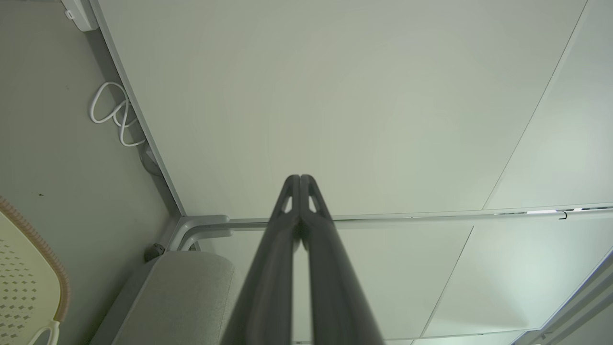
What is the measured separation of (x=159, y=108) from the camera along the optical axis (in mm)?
654

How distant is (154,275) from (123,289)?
8.7 cm

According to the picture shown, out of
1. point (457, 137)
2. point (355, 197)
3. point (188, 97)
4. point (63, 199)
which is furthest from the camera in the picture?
point (355, 197)

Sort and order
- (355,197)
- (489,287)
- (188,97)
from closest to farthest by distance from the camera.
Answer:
(188,97) → (355,197) → (489,287)

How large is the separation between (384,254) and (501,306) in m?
0.921

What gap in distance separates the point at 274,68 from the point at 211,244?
0.777m

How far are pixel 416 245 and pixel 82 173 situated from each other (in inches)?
44.93

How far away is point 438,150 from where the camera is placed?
2.438 feet

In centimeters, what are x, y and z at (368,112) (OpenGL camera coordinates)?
(18.2, 15.0, -67.1)

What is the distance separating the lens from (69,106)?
517 mm

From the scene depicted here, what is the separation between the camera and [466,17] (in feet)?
1.769

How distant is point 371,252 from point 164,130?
90.7 centimetres

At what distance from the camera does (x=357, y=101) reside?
2.143 feet

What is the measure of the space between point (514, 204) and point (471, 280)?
0.470 meters

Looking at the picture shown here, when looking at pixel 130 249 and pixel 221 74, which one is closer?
pixel 221 74

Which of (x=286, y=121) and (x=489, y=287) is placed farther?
(x=489, y=287)

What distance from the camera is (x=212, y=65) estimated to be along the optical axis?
0.594 m

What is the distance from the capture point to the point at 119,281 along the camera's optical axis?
0.641 meters

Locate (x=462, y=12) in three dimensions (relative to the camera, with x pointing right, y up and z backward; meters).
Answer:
(0.371, 0.359, -0.534)

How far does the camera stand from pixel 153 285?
57.6 centimetres

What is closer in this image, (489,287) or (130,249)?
(130,249)

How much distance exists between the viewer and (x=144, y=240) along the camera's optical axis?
76.3 centimetres

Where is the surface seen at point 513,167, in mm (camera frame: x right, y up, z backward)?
(719, -10, -786)
